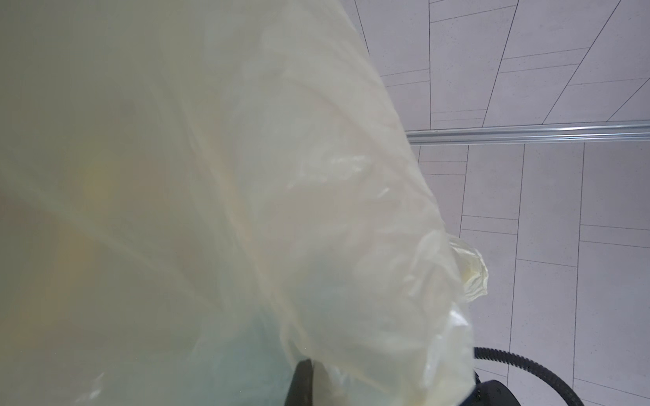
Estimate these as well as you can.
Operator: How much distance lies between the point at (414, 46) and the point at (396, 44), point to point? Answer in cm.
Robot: 4.0 cm
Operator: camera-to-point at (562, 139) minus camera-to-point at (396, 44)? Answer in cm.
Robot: 17.6 cm
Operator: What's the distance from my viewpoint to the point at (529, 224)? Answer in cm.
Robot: 74.5 cm
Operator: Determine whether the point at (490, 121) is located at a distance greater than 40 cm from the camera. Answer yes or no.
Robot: yes
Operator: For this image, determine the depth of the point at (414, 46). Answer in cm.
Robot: 58.0 cm
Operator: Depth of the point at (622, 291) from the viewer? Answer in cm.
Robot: 64.6 cm
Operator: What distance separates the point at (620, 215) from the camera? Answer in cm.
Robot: 68.2 cm
